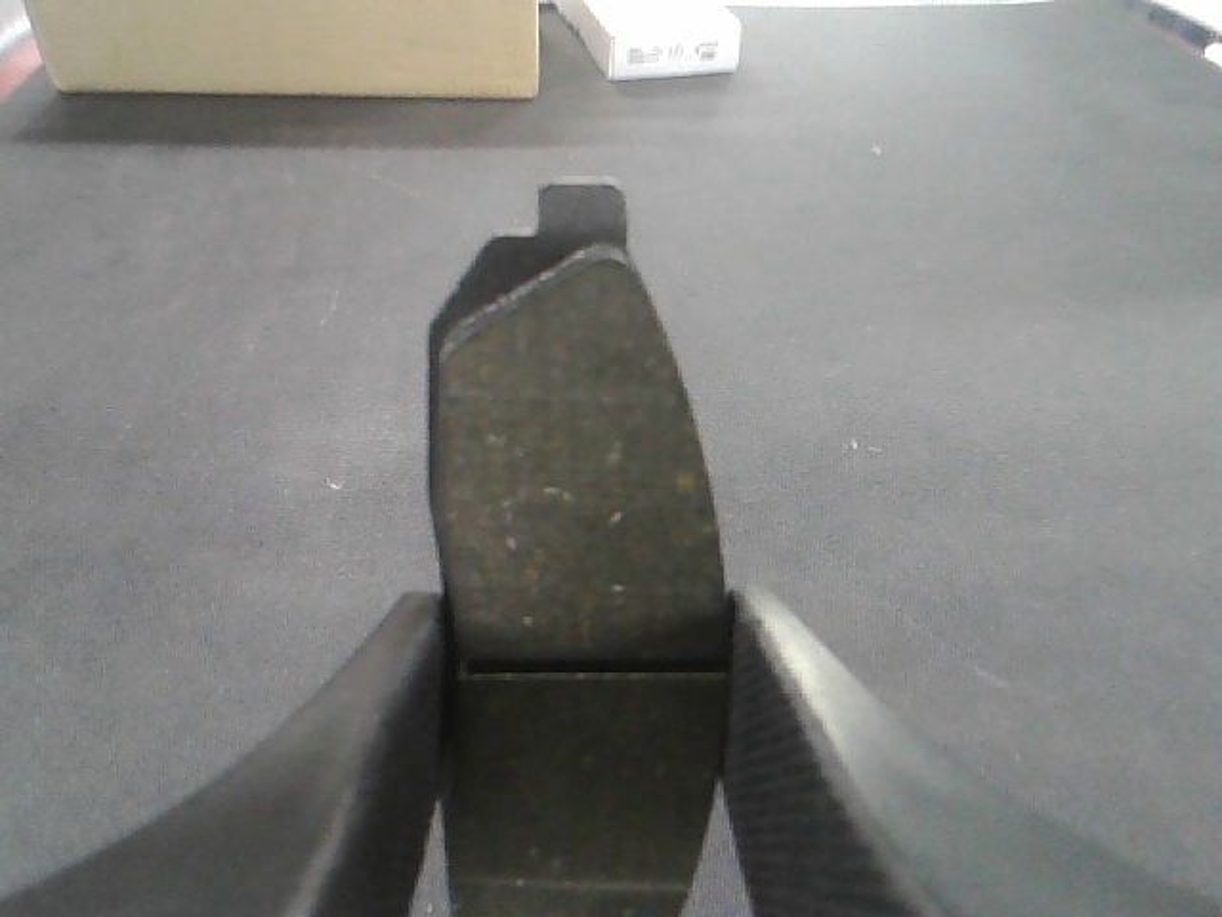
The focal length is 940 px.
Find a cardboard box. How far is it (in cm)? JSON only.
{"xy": [472, 48], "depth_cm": 88.4}
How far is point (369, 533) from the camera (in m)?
0.459
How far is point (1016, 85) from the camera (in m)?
0.978
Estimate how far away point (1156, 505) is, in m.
0.486
